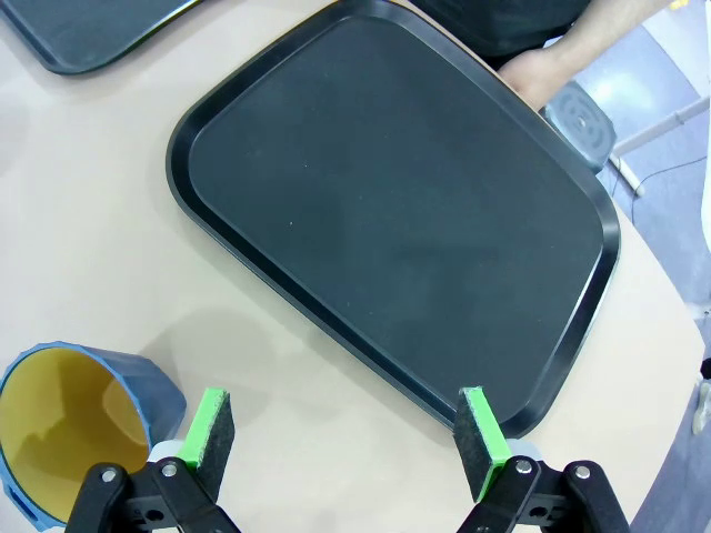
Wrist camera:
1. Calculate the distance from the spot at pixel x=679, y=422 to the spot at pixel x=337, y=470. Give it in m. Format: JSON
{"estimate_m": 0.412}
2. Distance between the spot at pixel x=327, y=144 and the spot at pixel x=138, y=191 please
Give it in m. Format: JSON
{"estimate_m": 0.139}
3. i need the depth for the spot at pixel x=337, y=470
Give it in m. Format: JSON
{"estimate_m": 0.250}
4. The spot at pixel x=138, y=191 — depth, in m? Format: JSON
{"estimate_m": 0.246}
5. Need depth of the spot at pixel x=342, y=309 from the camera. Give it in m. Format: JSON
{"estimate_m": 0.265}
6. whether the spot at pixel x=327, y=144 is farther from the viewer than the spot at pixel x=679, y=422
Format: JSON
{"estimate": false}
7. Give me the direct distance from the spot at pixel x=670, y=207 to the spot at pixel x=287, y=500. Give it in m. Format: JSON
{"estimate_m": 2.229}
